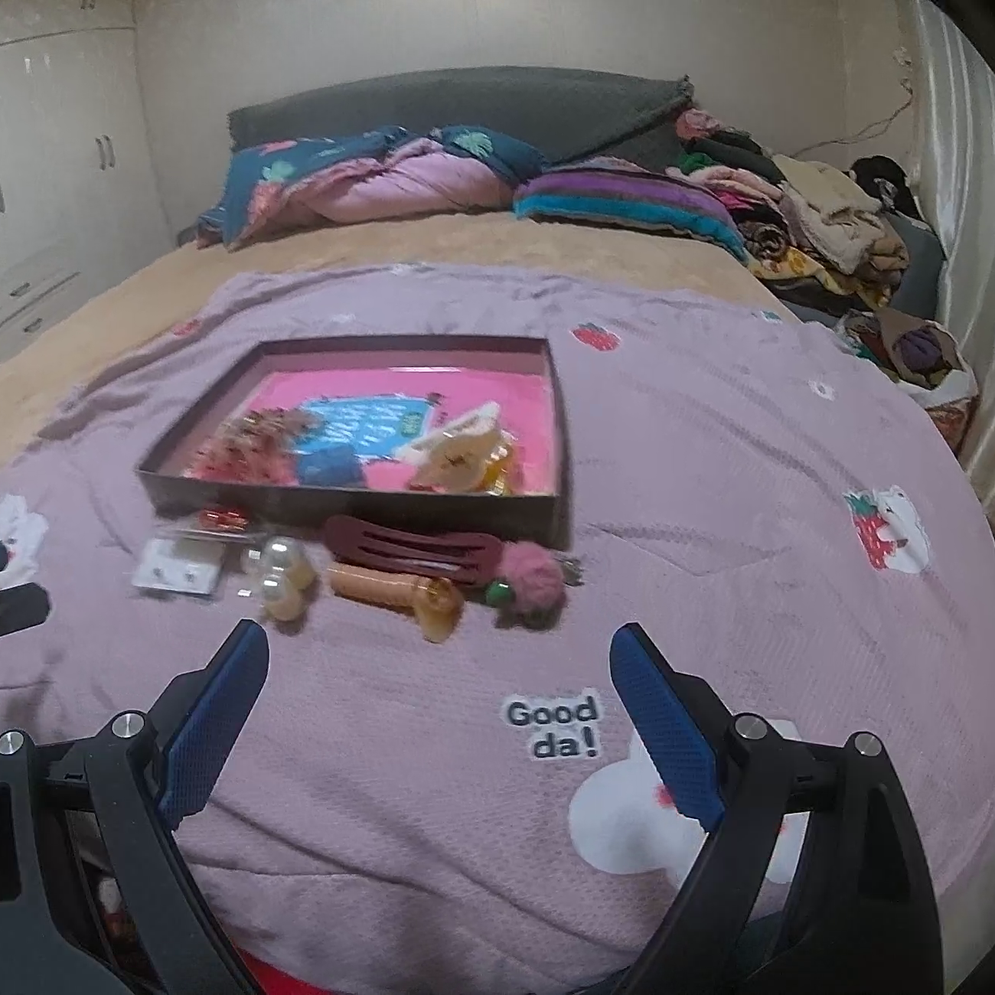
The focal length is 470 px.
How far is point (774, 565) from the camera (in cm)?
24.3
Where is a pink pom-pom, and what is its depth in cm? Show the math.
Pixel: (530, 568)
Endpoints: (531, 543), (531, 614)
Size in the image = 614 - 543 = 71 px
Actual size: about 3.7 cm
Depth = focal length * actual size / size in the image = 470 * 3.7 / 71 = 24.5 cm
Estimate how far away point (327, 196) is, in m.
1.133
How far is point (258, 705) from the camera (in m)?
0.215
